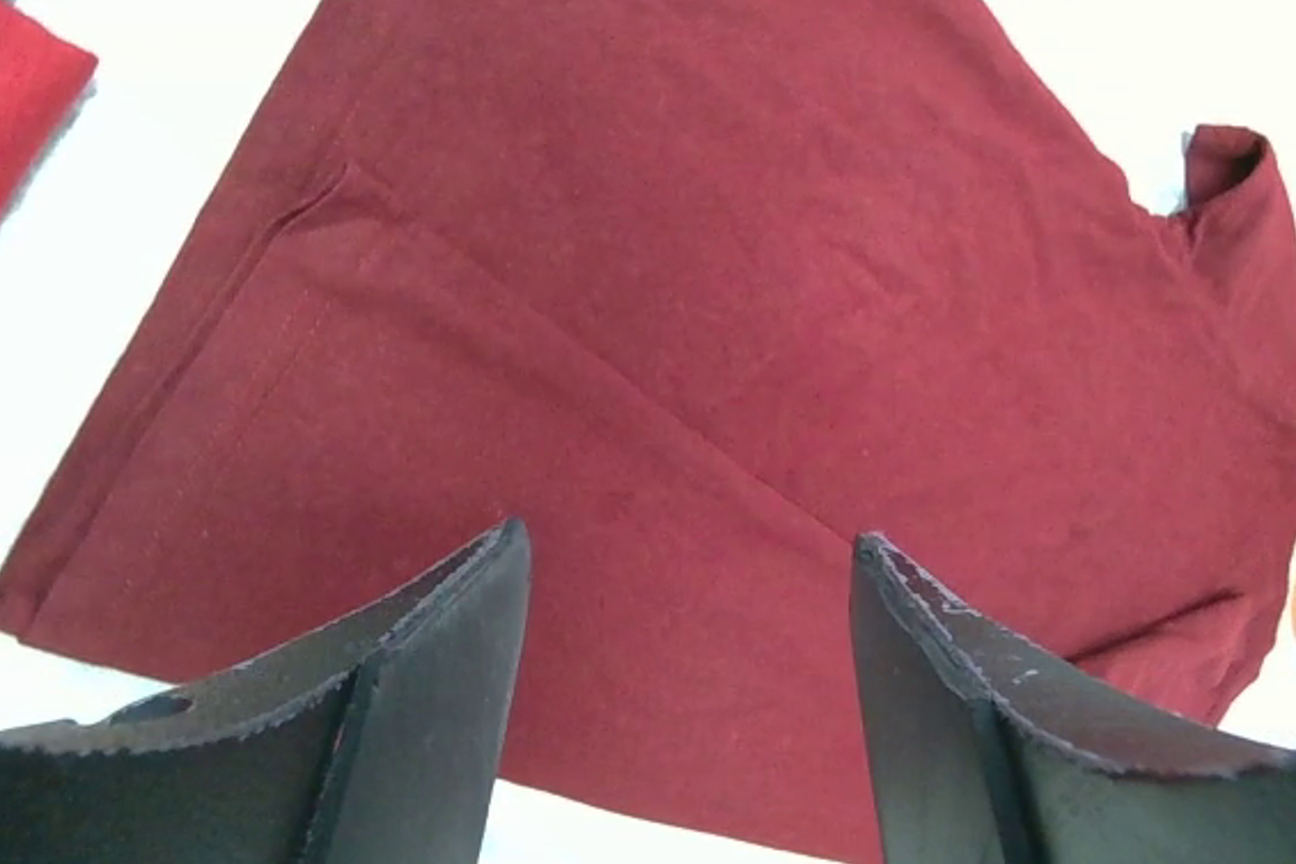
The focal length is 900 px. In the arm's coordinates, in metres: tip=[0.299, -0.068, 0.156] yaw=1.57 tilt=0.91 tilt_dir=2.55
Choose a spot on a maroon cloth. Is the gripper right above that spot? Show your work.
Maroon cloth: at (652, 221)
Spot straight below the gripper: (430, 435)
Error right in the image ~ 0.074 m
Error up in the image ~ 0.065 m
Image right, in the arm's axes = (cos(yaw), sin(yaw)) = (cos(1.57), sin(1.57)) = (0.001, 1.000)
Image up, in the arm's axes = (-sin(yaw), cos(yaw)) = (-1.000, 0.001)
Move = error right * image right + error up * image up = 0.074 * (0.001, 1.000) + 0.065 * (-1.000, 0.001) = (-0.065, 0.074) m
Target = tip + move = (0.299, -0.068) + (-0.065, 0.074) = (0.234, 0.006) m
Distance to move = sqrt((-0.065)**2 + 0.074**2) = 0.098 m
Lined up (within 0.02 m)? 0.098 >= 0.02, so no
